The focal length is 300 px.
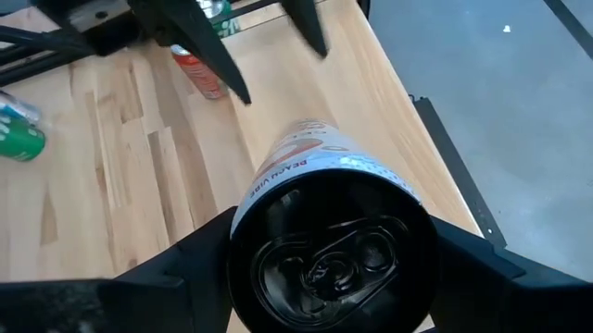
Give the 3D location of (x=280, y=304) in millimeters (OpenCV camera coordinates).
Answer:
(-6, 35, 76)

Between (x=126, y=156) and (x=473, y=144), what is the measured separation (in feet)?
4.404

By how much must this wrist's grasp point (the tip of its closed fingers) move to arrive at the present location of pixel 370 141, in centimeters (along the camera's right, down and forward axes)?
(6.5, -4.7, 22.5)

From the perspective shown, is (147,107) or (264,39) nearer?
(264,39)

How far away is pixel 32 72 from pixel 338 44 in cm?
63.7

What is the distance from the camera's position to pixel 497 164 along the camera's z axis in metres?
1.295

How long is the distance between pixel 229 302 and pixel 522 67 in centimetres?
178.1

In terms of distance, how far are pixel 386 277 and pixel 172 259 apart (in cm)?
5.2

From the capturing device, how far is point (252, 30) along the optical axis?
1.305 feet

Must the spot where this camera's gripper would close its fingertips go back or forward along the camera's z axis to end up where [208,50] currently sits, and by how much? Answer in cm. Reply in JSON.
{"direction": "forward", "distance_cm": 4.5}

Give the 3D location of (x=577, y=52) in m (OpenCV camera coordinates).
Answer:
(1.300, -0.540, 1.409)

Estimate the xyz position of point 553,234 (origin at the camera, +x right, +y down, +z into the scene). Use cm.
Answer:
(100.7, 27.5, 119.2)

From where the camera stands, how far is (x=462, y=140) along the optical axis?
134.3 cm

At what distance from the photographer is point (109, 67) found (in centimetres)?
59.3

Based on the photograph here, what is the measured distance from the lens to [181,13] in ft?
0.490

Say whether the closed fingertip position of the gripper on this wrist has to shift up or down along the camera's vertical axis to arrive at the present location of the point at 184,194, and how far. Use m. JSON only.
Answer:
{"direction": "down", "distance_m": 0.029}

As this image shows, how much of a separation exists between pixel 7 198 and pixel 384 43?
60.75 inches

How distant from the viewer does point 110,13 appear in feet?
0.550

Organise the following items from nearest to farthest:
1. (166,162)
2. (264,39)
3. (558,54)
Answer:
(264,39) → (166,162) → (558,54)

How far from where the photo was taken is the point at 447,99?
4.618 feet

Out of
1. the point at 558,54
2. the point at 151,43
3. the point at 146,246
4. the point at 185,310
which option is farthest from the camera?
the point at 558,54

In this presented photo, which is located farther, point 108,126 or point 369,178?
point 108,126

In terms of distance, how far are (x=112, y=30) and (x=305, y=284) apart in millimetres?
190

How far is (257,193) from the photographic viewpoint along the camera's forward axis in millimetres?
78

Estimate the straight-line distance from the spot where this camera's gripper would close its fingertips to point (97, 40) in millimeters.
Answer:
176

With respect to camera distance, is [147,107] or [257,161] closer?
[257,161]

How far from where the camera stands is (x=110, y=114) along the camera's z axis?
560mm
